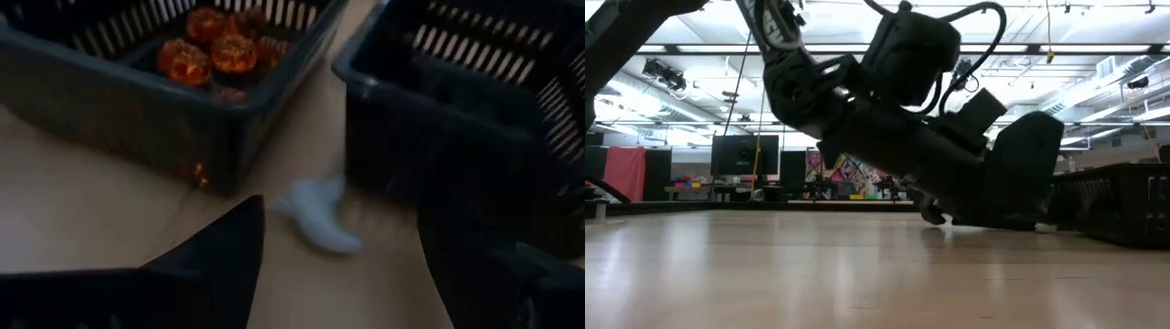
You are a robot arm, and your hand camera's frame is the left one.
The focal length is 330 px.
Prompt: Let me know the depth of the small white trinket @ (318, 217). (in metres) Tell me briefly.
Response: Close to 0.107 meters.

Prompt: Tell me the sideways offset of the small white trinket @ (318, 217) relative to the end effector. (in metres) Tell me briefly.
Response: Something like 0.012 meters left.

